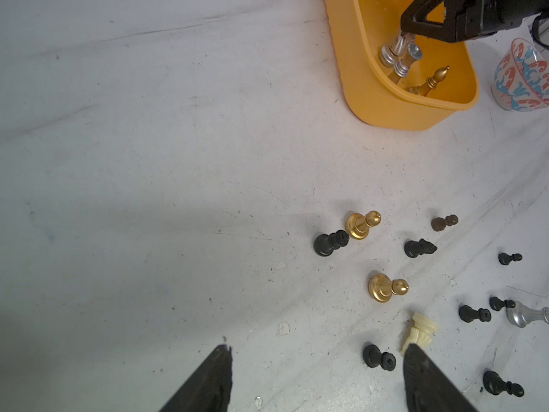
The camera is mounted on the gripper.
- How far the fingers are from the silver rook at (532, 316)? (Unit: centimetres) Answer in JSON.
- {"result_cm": 32.9}
